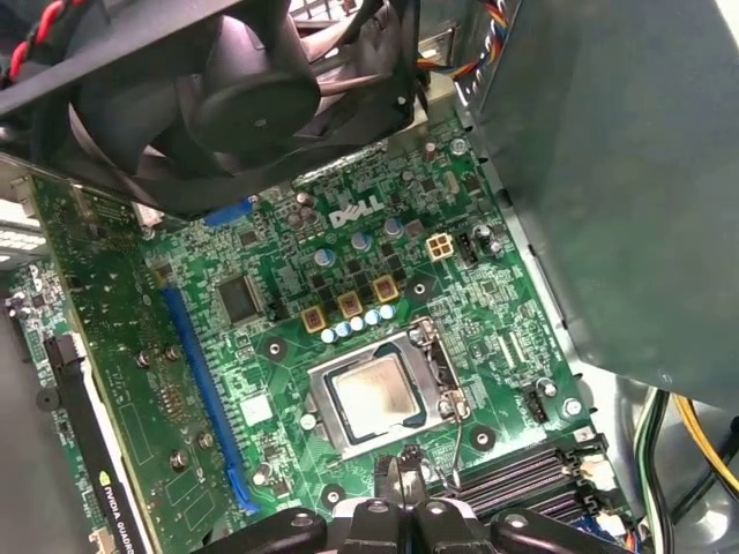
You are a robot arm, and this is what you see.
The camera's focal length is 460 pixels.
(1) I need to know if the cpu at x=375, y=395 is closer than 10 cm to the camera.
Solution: no
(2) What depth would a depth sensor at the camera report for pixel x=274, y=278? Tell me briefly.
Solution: The depth of pixel x=274, y=278 is 22.4 cm.
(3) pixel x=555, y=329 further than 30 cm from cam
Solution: no
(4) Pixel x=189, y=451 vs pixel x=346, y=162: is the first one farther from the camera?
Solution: no
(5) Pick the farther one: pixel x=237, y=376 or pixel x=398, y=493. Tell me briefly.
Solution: Of pixel x=237, y=376 and pixel x=398, y=493, the more distant from the viewpoint is pixel x=237, y=376.
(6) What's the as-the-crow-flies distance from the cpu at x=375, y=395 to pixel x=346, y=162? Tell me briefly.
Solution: The 3D distance between the cpu at x=375, y=395 and pixel x=346, y=162 comes to 11.3 cm.
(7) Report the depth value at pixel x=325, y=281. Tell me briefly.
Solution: Along the camera's viewing axis, pixel x=325, y=281 is 22.2 cm out.
